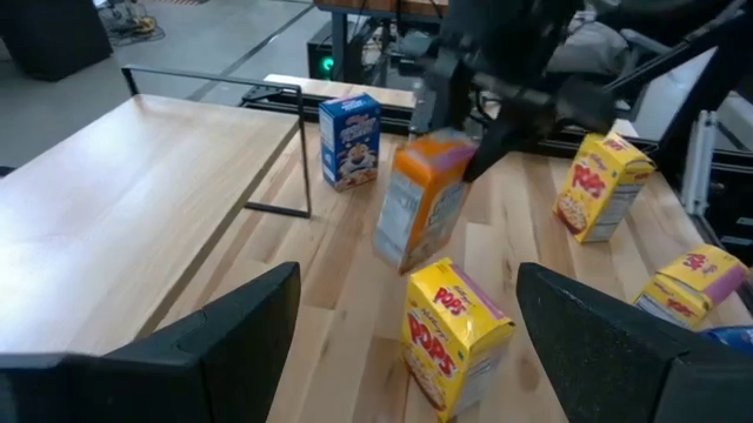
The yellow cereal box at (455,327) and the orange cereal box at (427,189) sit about 10.0 cm from each other.
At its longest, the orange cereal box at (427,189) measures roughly 13.1 cm.
